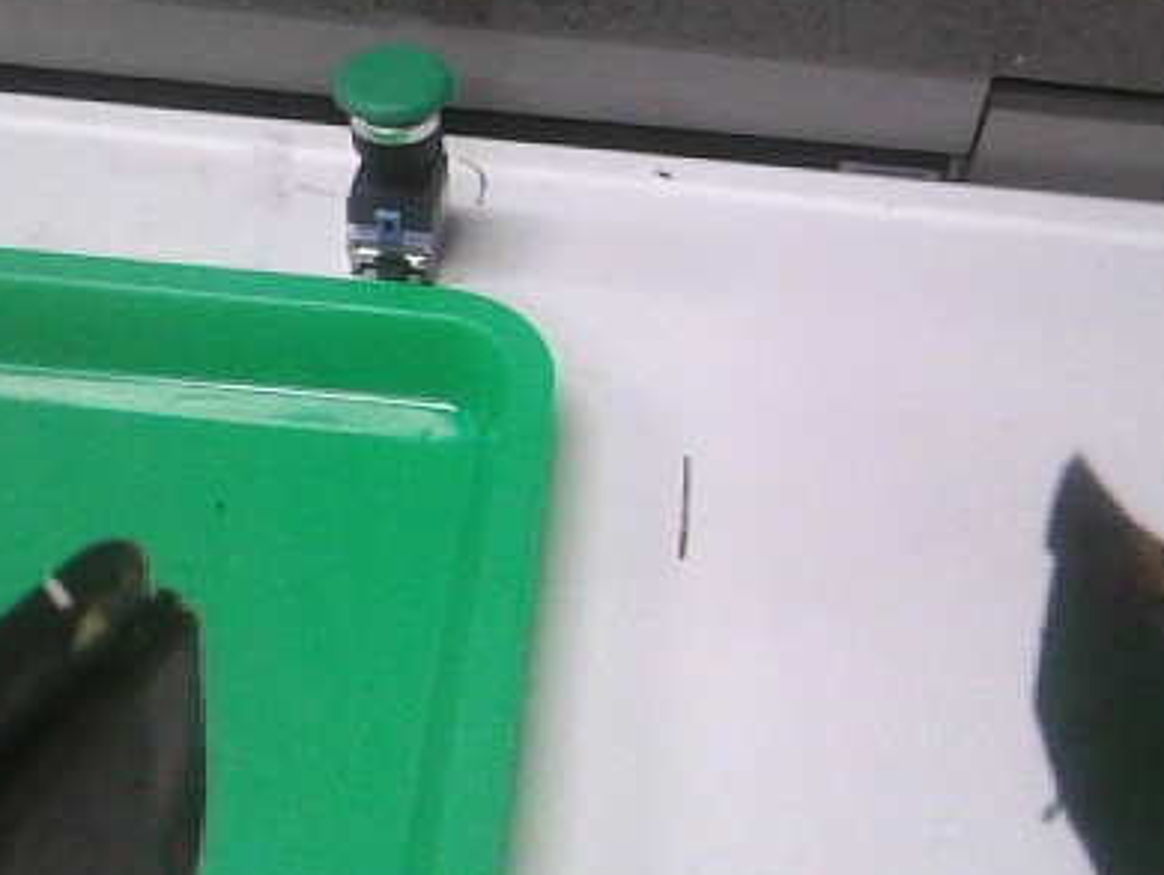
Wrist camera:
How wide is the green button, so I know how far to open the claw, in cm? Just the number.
3.7
